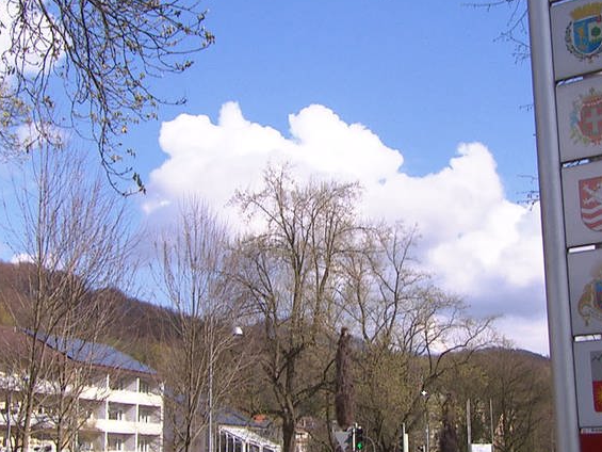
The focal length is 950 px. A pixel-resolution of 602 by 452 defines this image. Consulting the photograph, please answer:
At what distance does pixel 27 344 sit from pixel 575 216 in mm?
23647

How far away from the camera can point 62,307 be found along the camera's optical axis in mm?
22778

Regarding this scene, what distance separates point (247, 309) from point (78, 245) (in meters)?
18.7

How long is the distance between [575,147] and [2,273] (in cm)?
2413

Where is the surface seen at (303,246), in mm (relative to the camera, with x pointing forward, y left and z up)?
(44307, -92, -947)

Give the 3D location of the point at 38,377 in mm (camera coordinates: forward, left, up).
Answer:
(22844, 6256, -3612)

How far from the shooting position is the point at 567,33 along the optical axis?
4.70 metres

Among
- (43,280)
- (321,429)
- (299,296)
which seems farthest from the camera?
(321,429)

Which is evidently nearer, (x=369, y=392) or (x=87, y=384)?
(x=87, y=384)

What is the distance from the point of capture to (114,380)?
39.0 metres

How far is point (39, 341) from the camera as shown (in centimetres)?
2283

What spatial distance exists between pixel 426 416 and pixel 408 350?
30.8 feet

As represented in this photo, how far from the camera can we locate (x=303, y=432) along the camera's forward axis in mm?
73936

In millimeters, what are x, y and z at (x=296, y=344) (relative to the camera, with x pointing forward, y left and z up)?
(42099, 194, -5199)

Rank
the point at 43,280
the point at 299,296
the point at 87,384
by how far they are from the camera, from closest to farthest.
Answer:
the point at 43,280 → the point at 87,384 → the point at 299,296

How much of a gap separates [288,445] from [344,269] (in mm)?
8665

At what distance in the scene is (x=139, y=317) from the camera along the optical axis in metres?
31.3

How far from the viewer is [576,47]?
4.65m

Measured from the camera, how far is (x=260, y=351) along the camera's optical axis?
133 feet

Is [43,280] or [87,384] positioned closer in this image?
[43,280]

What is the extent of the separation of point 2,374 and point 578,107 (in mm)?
49377

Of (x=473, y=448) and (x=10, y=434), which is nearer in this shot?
(x=10, y=434)

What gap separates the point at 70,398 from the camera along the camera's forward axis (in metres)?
25.5
